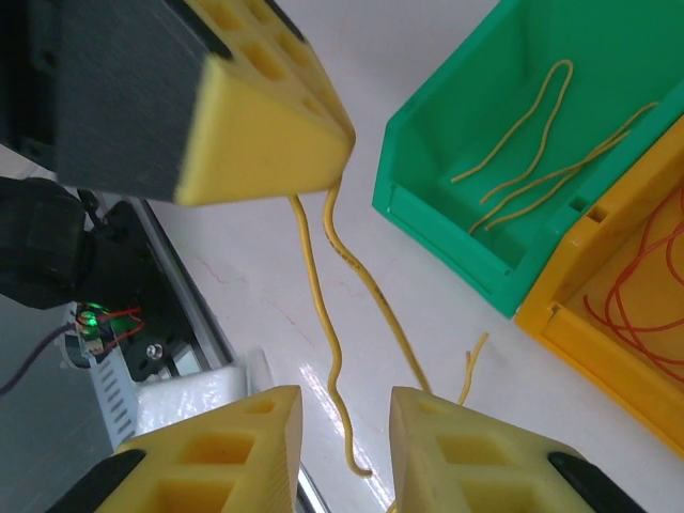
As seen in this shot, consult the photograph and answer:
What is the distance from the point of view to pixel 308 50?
112 millimetres

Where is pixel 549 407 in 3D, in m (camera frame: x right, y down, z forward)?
(0.121, 0.087, 0.239)

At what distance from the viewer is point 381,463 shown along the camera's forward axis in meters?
0.268

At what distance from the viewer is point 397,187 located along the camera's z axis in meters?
0.274

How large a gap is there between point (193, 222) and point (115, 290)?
3.65 inches

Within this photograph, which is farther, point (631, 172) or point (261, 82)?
point (631, 172)

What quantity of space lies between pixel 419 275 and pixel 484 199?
0.069m

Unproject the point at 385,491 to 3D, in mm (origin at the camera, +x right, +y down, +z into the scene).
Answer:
(28, 147, 261)

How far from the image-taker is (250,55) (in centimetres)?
9.1

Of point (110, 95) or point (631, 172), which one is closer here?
point (110, 95)

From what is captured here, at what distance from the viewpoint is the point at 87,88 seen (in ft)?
0.276

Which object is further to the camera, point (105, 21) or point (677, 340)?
point (677, 340)

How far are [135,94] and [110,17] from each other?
0.013 m

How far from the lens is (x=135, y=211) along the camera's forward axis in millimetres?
443

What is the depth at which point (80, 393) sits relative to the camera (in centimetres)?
40.0

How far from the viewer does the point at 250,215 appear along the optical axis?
38.0cm

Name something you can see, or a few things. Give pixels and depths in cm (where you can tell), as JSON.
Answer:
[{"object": "counter", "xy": [246, 278], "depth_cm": 36.0}, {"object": "green bin", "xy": [438, 214]}]

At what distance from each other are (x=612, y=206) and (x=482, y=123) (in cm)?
14.0
